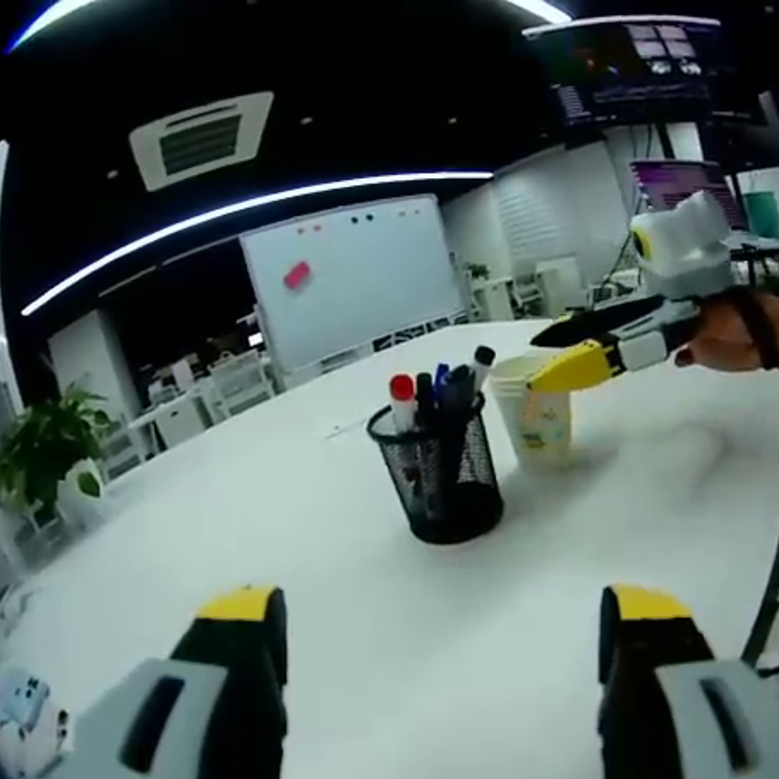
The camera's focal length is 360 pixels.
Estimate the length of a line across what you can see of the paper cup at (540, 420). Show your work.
Physical size: about 11.1 cm
Opposite edges: (516, 358), (559, 468)
Apparent size = sqrt((559 - 516)^2 + (468 - 358)^2) = 118 px
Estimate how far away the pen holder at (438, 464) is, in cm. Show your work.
Physical size: about 7.2 cm
Opposite edges: (394, 480), (492, 462)
Apparent size = sqrt((492 - 394)^2 + (480 - 462)^2) = 100 px
Distance from the camera = focal length * physical size / apparent size = 360 * 7.2 / 100 = 25.9 cm
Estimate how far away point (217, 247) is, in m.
4.313
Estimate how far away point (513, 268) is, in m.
5.517
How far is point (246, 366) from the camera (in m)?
2.976
